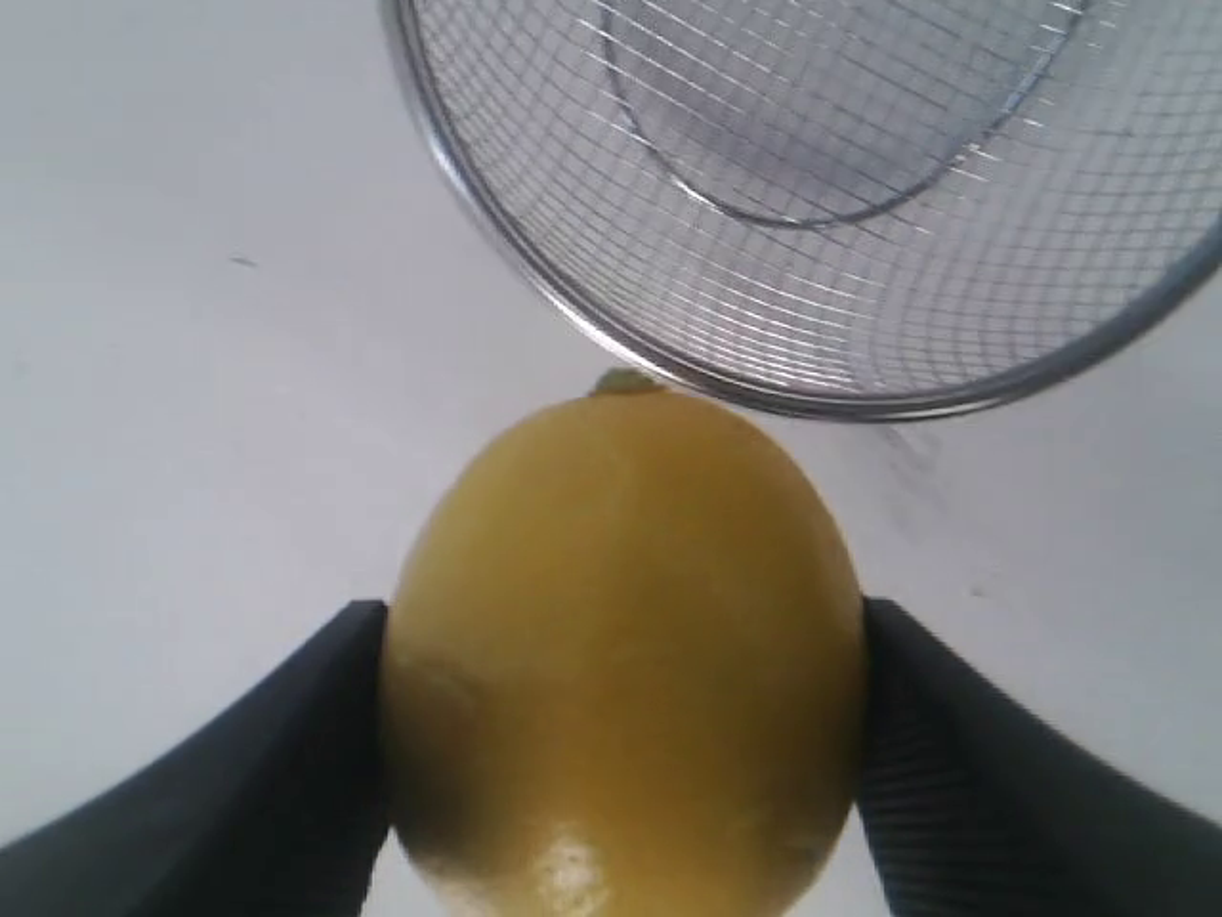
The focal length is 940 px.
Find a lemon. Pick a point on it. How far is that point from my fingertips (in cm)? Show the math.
Where the fingertips would meet: at (621, 667), depth ≈ 12.0 cm
Lemon: at (625, 650), depth ≈ 8.9 cm
Forward = object depth − fingertip depth = 8.9 − 12.0 = -3.1 cm
Right of the fingertips ≈ 0.0 cm
Down from the fingertips ≈ -1.0 cm
Total distance = √(forward² + right² + down²) = √((-3.1)² + 0.0² + (-1.0)²) = 3.3 cm
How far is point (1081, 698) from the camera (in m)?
0.25
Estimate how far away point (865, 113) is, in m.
0.25
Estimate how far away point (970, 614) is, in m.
0.25
